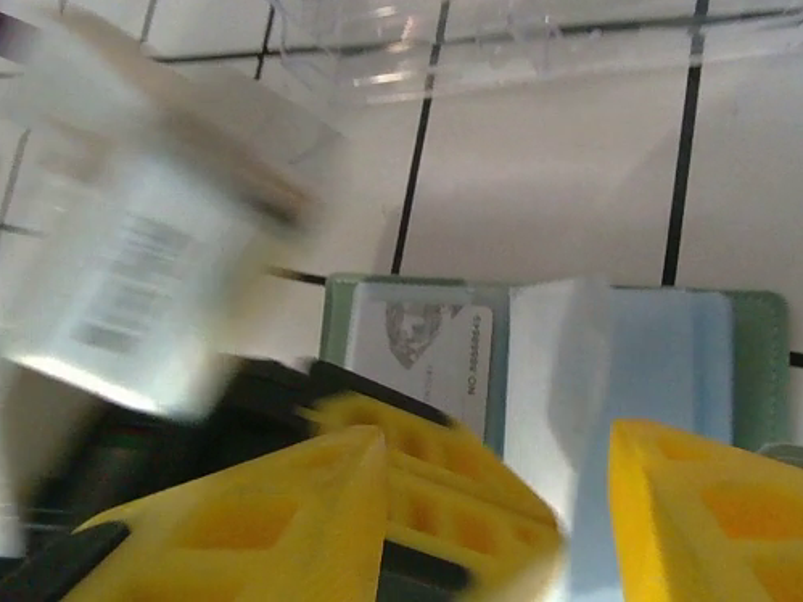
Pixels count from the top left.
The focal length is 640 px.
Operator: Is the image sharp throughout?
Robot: No, parts of it are blurred, especially on the left.
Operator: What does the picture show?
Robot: Yellow gripper fingers are above a white tiled surface with a green-edged card holder, a blurry pale box on the left and clear plastic at the top.
Operator: Verify: TCP axis passes within 5 centimetres of the card holder near (753,313). Write 1 for yes and 0 for no.
Robot: 0
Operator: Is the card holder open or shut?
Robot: Open, lying flat
Operator: How far is the card holder near (753,313) in front of your fingers, counting only the direction they point in centimeters? Answer in a sentence.
Robot: Depth-wise, along the approach, the card holder near (753,313) lies in front of the fingers by 7.8 centimetres.
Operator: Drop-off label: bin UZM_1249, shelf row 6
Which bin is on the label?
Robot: The bin on the label is UZM_1249.
